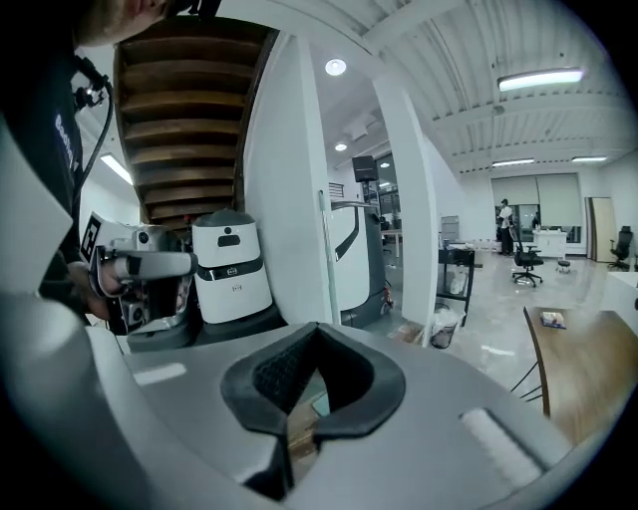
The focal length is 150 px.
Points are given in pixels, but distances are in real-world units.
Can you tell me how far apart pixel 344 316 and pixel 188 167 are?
7.127 ft

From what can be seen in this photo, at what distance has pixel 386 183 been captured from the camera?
655.0 cm

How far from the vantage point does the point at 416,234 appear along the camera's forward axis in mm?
1052

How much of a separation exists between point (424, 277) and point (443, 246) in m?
0.673

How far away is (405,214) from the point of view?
3.621ft

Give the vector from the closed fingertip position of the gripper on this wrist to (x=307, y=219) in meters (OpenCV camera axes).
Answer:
(-0.048, -0.190, 0.583)

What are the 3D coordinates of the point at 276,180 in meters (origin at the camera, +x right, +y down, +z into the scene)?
(-0.285, -0.457, 0.936)

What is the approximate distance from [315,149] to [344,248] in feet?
2.216

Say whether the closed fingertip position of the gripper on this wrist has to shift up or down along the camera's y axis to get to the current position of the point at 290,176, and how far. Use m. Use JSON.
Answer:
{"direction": "up", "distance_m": 0.448}

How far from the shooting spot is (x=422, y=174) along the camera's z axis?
0.924 m

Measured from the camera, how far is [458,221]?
416.1cm

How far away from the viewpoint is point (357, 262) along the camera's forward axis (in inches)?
43.91

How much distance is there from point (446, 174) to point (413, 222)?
555.1 centimetres

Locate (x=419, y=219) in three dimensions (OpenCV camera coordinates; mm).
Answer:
(761, -224, 1014)

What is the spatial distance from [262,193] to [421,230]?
52.46 inches

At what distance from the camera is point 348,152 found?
6.928m

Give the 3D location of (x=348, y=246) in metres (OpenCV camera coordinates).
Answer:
(0.214, -0.018, 1.089)

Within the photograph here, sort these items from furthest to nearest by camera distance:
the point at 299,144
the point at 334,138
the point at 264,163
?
the point at 334,138 → the point at 264,163 → the point at 299,144

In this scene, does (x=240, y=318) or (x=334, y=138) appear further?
(x=334, y=138)

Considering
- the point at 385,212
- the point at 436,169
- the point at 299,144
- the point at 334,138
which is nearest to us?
the point at 299,144

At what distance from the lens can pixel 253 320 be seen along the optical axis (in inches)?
42.13

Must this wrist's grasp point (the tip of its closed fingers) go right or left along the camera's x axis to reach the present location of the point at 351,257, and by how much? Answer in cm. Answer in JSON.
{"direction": "right", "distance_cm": 24.5}

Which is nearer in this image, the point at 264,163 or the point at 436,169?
the point at 264,163

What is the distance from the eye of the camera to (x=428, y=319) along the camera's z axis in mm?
1028

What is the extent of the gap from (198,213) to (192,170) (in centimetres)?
62.2

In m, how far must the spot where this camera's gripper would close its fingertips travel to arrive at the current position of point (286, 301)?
1.078

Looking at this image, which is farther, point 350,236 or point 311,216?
point 350,236
